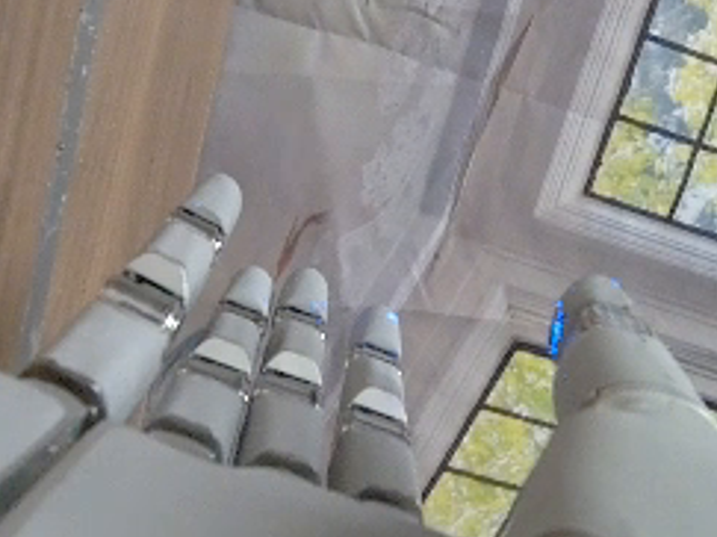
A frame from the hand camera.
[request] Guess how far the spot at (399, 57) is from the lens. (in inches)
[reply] Depth: 19.7 in.
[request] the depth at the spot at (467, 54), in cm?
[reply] 49.8 cm, roughly.
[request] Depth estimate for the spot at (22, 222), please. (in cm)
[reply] 22.3 cm from the camera.
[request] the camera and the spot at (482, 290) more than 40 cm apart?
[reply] Yes.
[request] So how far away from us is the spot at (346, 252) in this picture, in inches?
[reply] Depth: 19.9 in.
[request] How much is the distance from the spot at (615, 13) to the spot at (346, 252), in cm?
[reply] Close to 25.1 cm.
